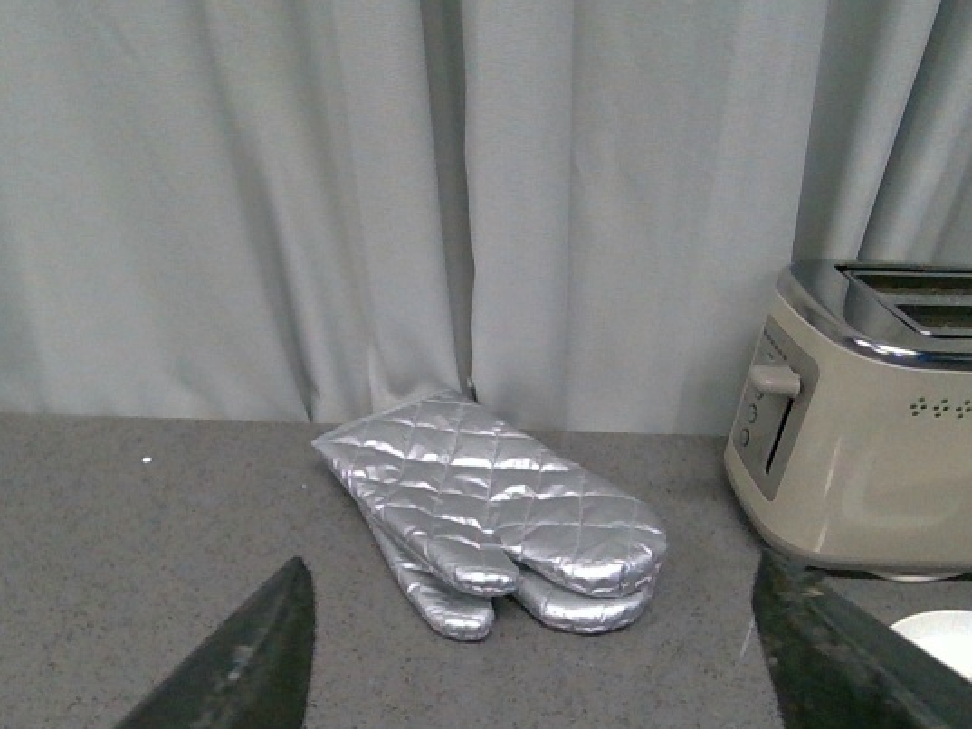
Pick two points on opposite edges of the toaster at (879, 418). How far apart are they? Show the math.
Physical span ~ 23.1 cm
Opposite edges: (879, 265), (879, 574)
Span in pixels = 574 - 265 = 309 px
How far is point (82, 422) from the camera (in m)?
0.683
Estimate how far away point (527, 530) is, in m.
0.506
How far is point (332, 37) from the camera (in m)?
0.509
